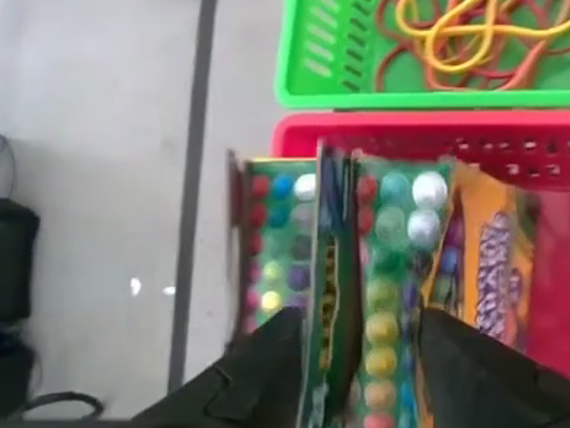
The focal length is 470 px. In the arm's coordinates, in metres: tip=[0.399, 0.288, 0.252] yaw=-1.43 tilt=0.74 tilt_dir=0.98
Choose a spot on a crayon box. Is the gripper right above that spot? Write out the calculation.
Crayon box: pixel (375, 296)
Going straight down, the gripper lands at: (369, 332)
Offset right in the picture ≈ 0.002 m
Offset up in the picture ≈ 0.008 m
Picture right, in the arm's axes = (cos(yaw), sin(yaw)) = (cos(-1.43), sin(-1.43)) = (0.140, -0.990)
Picture up, in the arm's axes = (-sin(yaw), cos(yaw)) = (0.990, 0.140)
Move = offset right × picture right + offset up × picture up = 0.002 × (0.140, -0.990) + 0.008 × (0.990, 0.140) = (0.008, -0.001) m
New position = tip + move = (0.399, 0.288) + (0.008, -0.001) = (0.407, 0.287) m
Distance to move = √(0.008² + (-0.001)²) = 0.008 m
Lined up (within 0.02 m)? 0.008 < 0.02, so yes
